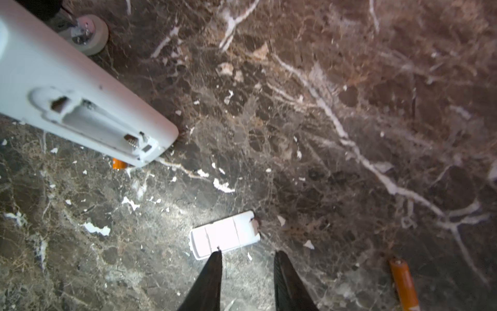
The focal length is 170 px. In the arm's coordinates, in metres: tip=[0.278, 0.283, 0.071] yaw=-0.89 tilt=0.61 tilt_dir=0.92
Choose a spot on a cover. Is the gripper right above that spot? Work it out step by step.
Cover: at (224, 237)
Spot straight below the gripper: (255, 233)
Error right in the image ≈ -0.027 m
Error up in the image ≈ -0.003 m
Image right, in the arm's axes = (cos(yaw), sin(yaw)) = (cos(-0.89), sin(-0.89)) = (0.629, -0.777)
Image up, in the arm's axes = (-sin(yaw), cos(yaw)) = (0.777, 0.629)
Move = error right × image right + error up × image up = -0.027 × (0.629, -0.777) + (-0.003) × (0.777, 0.629) = (-0.019, 0.019) m
Goal = tip + move = (0.278, 0.283) + (-0.019, 0.019) = (0.259, 0.302) m
Distance to move = √((-0.019)² + 0.019²) = 0.027 m
Lined up (within 0.02 m)? 0.027 ≥ 0.02, so no
